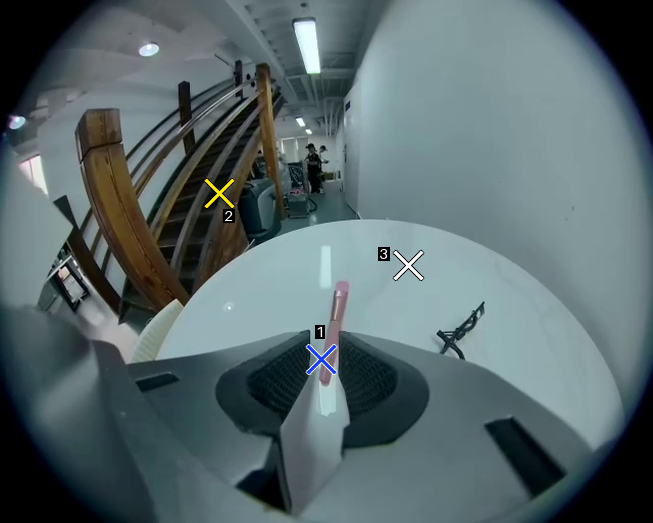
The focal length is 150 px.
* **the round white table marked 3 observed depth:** 8.1 in.
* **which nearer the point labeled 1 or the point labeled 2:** The point labeled 1.
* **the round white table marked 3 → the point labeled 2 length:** 62.0 in.
